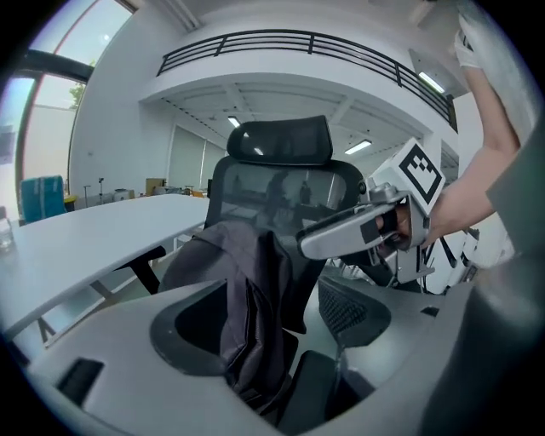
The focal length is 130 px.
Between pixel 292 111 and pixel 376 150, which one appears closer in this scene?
pixel 292 111

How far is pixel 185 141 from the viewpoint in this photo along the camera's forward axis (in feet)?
9.716

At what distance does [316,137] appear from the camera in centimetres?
28.3

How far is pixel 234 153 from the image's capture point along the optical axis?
41.8 centimetres

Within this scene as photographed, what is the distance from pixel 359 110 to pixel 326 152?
2.574m

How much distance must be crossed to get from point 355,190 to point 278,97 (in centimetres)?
261.8

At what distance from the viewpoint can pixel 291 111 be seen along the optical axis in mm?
2275

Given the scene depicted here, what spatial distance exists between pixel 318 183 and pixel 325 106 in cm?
256.8

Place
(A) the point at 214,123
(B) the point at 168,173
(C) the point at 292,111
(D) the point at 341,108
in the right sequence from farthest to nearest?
(A) the point at 214,123 > (B) the point at 168,173 > (C) the point at 292,111 > (D) the point at 341,108

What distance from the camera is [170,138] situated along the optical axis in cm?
241.1

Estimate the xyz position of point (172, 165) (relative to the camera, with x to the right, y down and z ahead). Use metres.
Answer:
(-2.691, -1.378, 2.790)

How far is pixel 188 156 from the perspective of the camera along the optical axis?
10.780ft

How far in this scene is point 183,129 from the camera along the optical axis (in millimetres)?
2735

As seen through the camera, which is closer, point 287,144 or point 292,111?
point 287,144

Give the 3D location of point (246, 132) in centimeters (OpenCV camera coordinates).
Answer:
(-8.6, -27.5, 36.9)

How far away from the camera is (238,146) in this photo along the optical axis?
1.294 ft

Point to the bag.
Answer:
(247, 289)

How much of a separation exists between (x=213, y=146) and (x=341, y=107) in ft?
14.590
